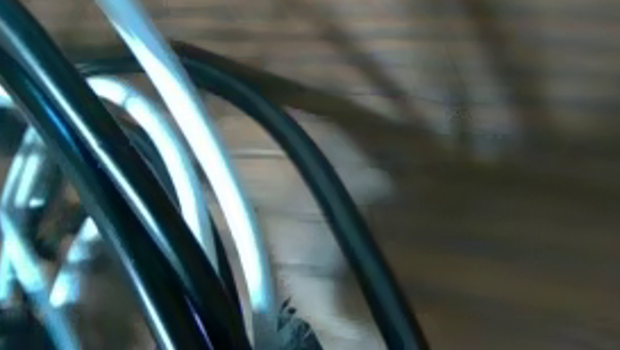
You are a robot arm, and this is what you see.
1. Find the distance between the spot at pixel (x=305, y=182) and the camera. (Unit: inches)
4.7
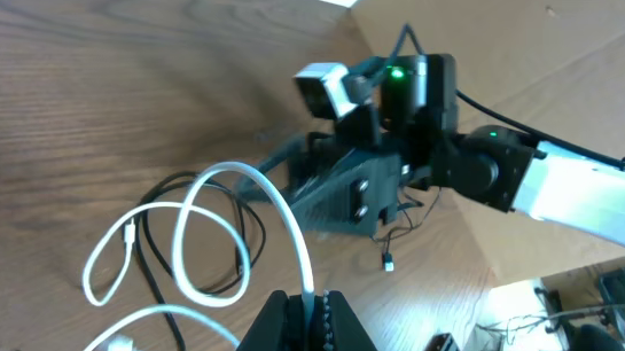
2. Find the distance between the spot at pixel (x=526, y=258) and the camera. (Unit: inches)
35.3
